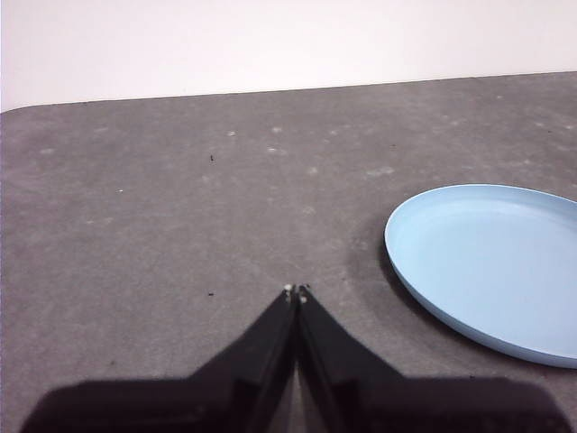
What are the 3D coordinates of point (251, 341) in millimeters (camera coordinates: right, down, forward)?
(-10, 28, 93)

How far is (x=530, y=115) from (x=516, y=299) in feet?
1.458

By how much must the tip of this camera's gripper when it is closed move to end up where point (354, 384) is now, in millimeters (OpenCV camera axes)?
(7, -6, -66)

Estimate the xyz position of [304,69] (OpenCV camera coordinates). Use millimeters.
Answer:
(16, -266, 739)

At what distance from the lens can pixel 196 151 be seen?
523 mm

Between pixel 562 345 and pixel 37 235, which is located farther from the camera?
pixel 37 235

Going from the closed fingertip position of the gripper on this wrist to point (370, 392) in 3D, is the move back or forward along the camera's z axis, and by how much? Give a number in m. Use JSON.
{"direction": "back", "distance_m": 0.069}

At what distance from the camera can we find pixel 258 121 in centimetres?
61.5

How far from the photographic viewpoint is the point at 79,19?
2.074 feet

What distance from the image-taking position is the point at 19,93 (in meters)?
0.668

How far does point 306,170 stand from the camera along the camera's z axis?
0.476 m

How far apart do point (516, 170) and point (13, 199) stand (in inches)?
21.28

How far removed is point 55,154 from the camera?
513mm

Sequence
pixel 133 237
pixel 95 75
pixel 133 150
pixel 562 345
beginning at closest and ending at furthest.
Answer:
1. pixel 562 345
2. pixel 133 237
3. pixel 133 150
4. pixel 95 75

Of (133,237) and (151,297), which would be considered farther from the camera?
(133,237)

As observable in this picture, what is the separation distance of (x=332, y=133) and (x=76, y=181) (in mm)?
326

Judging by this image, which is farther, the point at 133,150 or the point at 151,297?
the point at 133,150

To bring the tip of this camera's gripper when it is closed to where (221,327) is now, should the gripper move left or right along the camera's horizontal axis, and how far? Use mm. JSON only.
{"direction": "left", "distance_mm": 50}

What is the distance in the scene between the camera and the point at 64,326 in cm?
27.6

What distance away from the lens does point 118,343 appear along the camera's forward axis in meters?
0.264

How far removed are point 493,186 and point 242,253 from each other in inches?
9.48

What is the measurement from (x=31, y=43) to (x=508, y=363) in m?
0.754

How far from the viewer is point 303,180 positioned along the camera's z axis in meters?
0.452

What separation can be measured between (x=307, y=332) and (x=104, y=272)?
27.1cm

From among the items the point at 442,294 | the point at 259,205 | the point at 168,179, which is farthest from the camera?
the point at 168,179

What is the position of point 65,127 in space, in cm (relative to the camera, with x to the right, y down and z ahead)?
(-33.3, -13.0, 59.5)

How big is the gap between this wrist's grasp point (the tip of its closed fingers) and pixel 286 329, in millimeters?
23
